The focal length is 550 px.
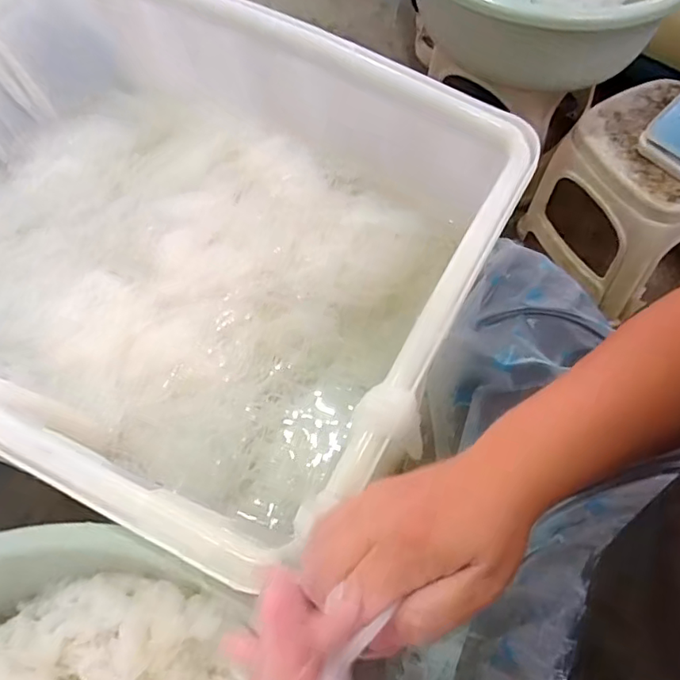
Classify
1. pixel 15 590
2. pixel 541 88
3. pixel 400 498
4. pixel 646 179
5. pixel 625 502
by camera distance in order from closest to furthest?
pixel 400 498, pixel 625 502, pixel 15 590, pixel 646 179, pixel 541 88

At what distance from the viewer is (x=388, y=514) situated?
27.1cm

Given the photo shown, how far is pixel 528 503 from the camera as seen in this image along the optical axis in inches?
10.92

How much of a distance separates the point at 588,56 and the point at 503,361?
55.7 cm

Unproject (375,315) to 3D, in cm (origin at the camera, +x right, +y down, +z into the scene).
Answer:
(4.8, -2.8, 65.7)

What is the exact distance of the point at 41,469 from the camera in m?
0.45

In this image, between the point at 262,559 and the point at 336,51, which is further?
the point at 336,51

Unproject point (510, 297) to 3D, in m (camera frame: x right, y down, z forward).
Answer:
(0.164, -0.040, 0.503)

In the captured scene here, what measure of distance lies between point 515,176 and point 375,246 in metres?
0.21

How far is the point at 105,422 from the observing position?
60.8 cm

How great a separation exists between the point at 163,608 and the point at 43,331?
34.8 cm

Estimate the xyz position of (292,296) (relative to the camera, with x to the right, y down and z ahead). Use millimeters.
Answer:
(-48, -50, 664)

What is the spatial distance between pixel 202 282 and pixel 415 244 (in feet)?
0.84

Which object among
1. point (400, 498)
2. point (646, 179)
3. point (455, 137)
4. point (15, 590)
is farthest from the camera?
point (646, 179)

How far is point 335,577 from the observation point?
0.27 metres

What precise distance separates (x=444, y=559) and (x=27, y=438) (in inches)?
13.75

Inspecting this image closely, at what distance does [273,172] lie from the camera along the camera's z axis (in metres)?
0.74

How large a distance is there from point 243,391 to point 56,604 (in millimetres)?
240

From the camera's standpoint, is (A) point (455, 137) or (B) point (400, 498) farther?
(A) point (455, 137)

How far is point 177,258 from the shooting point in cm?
69.3

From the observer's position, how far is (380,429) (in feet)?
1.36

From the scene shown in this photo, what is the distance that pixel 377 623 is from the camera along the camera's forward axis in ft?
0.79

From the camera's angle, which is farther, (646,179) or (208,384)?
(646,179)
